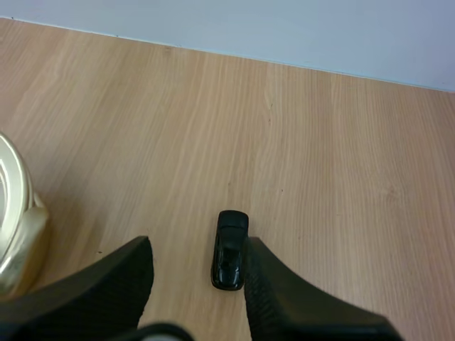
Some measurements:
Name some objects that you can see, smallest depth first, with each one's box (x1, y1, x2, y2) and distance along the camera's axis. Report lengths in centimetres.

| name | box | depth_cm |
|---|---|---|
| gold metal container | [0, 133, 49, 300] | 14.9 |
| black toy car | [211, 210, 249, 291] | 21.7 |

